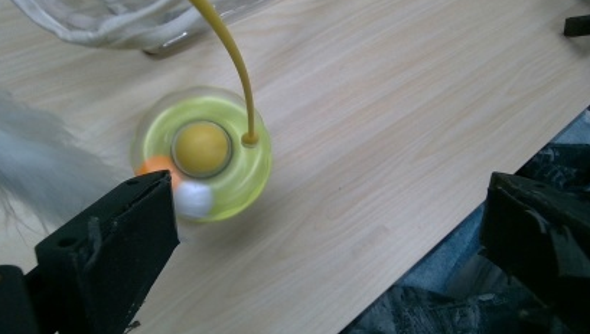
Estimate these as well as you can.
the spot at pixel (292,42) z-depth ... 30 cm
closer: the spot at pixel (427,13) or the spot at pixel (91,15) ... the spot at pixel (91,15)
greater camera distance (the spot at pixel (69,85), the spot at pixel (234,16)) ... the spot at pixel (234,16)
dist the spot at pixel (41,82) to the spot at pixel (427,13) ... 38 cm
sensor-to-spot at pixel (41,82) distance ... 24 cm
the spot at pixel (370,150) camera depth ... 28 cm
